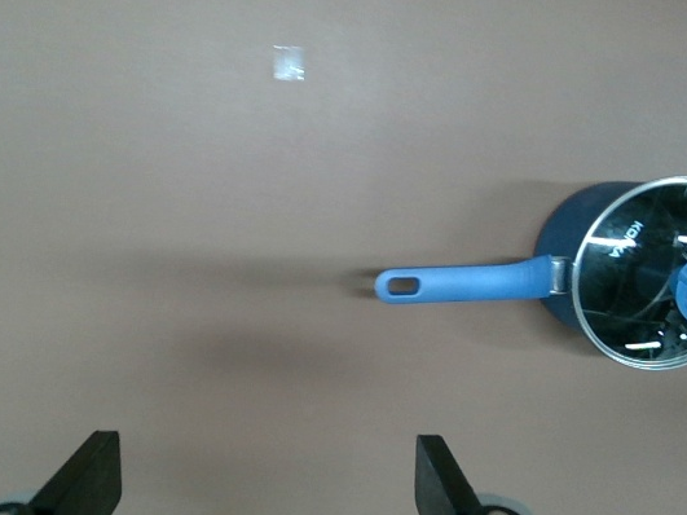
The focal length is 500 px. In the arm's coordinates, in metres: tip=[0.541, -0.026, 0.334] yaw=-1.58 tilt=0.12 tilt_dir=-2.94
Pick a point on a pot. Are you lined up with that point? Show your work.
Pot: pixel (621, 267)
Where the gripper would land: (282, 248)
Gap right in the image ≈ 0.295 m
Gap up in the image ≈ -0.010 m
Image right, in the arm's axes = (cos(yaw), sin(yaw)) = (cos(-1.58), sin(-1.58)) = (-0.009, -1.000)
Image up, in the arm's axes = (-sin(yaw), cos(yaw)) = (1.000, -0.009)
Move = gap right × image right + gap up × image up = 0.295 × (-0.009, -1.000) + (-0.010) × (1.000, -0.009) = (-0.013, -0.295) m
Target = tip + move = (0.541, -0.026) + (-0.013, -0.295) = (0.528, -0.321) m
Distance to move = √((-0.013)² + (-0.295)²) = 0.295 m
Lined up (within 0.02 m)? 0.295 ≥ 0.02, so no
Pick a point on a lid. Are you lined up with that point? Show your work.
Lid: pixel (655, 229)
Where the gripper would land: (282, 248)
Gap right in the image ≈ 0.318 m
Gap up in the image ≈ 0.023 m
Image right, in the arm's axes = (cos(yaw), sin(yaw)) = (cos(-1.58), sin(-1.58)) = (-0.009, -1.000)
Image up, in the arm's axes = (-sin(yaw), cos(yaw)) = (1.000, -0.009)
Move = gap right × image right + gap up × image up = 0.318 × (-0.009, -1.000) + 0.023 × (1.000, -0.009) = (0.020, -0.318) m
Target = tip + move = (0.541, -0.026) + (0.020, -0.318) = (0.561, -0.344) m
Distance to move = √(0.020² + (-0.318)²) = 0.319 m
Lined up (within 0.02 m)? 0.319 ≥ 0.02, so no
